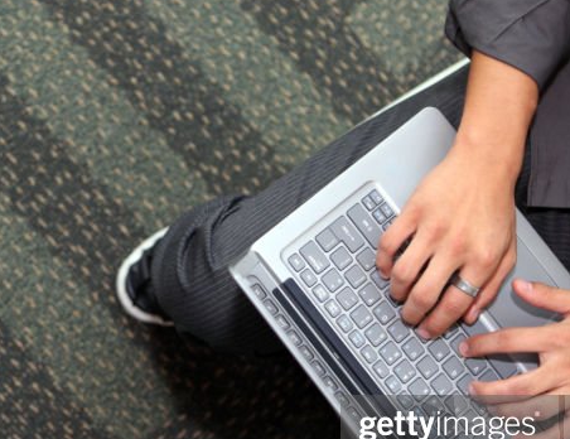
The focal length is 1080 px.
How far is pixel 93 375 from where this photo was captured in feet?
4.27

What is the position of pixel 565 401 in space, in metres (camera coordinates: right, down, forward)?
(0.24, 0.16, 0.95)

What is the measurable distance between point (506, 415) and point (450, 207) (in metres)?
0.19

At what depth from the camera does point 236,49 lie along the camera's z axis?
1.41 m

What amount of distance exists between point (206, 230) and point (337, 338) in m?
0.24

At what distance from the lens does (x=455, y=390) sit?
96 centimetres

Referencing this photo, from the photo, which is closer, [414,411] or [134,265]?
[414,411]

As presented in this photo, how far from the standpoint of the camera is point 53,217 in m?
1.32

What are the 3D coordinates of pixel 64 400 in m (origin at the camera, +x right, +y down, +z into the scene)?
(-0.27, 0.22, 1.29)

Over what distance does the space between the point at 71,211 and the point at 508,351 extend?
615 millimetres

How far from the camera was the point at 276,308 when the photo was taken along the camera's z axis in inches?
36.1

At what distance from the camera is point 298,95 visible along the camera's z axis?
55.8 inches

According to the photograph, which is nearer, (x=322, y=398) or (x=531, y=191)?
(x=531, y=191)

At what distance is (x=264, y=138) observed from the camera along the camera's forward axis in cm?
140

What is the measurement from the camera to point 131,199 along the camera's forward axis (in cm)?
134

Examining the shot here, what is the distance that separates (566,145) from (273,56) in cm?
49

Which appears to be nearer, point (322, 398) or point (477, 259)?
point (477, 259)

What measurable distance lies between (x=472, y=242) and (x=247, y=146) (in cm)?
52

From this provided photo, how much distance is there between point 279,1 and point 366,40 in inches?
5.0

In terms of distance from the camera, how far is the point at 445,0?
57.9 inches

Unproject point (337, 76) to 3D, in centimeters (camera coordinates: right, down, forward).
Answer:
(7, -19, 143)
